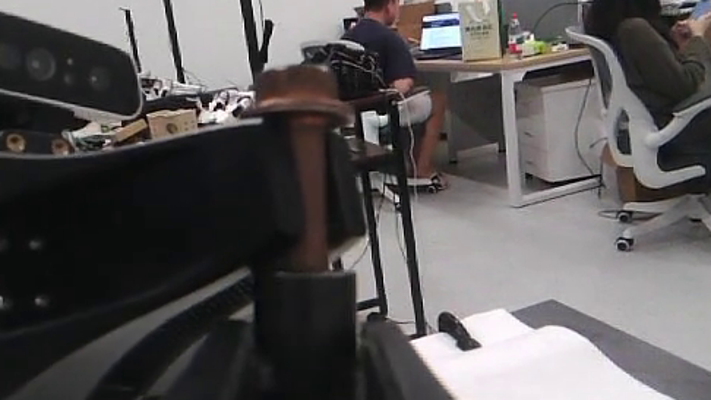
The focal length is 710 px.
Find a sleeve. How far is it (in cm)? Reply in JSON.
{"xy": [670, 73], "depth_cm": 257.4}
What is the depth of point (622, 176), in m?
3.10
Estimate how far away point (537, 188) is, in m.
3.71
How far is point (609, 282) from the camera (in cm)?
255.0
